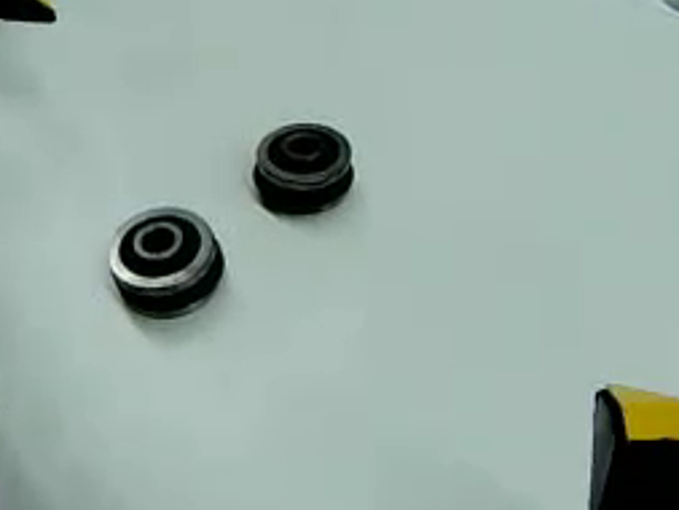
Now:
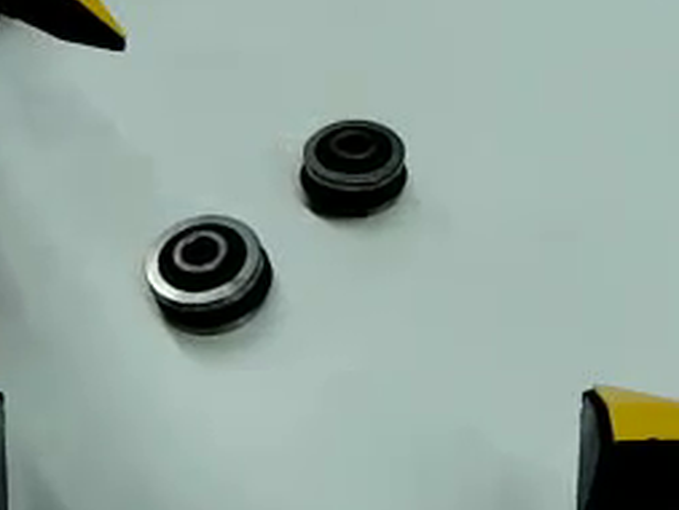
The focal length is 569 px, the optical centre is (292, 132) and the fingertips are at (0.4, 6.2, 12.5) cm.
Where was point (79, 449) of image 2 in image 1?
[39, 427]
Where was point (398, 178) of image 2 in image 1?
[345, 178]
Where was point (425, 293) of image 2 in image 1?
[369, 287]
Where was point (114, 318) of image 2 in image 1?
[74, 299]
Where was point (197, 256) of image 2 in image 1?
[155, 244]
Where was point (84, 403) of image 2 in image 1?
[48, 381]
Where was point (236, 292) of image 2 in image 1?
[189, 279]
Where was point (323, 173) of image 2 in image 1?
[275, 172]
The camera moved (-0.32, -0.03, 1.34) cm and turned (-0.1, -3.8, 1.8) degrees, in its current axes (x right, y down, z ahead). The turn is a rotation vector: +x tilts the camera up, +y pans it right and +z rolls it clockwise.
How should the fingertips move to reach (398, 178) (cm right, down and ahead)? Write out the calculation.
Same point in image 1: (345, 178)
Lens distortion: too large to triangulate
Depth by eye ≈ 22.3 cm
Right of the camera = (x − centre x) × depth ÷ focal length = (398 − 292) × 22.3 ÷ 569 = 4.2 cm
Down from the camera = (y − centre y) × depth ÷ focal length = (178 − 132) × 22.3 ÷ 569 = 1.8 cm
Offset = (right, down, depth) − fingertips = (4.2, 1.8, 22.3) − (0.4, 6.2, 12.5) = (3.8, -4.4, 9.8) cm
Between the fingers? no
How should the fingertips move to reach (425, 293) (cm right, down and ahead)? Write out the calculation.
Same point in image 1: (369, 287)
Lens distortion: too large to triangulate
Depth by eye ≈ 19.0 cm
Right of the camera ≈ 4.7 cm
Down from the camera ≈ 5.7 cm
Offset = (right, down, depth) − fingertips = (4.7, 5.7, 19.0) − (0.4, 6.2, 12.5) = (4.3, -0.5, 6.5) cm
Between the fingers? no
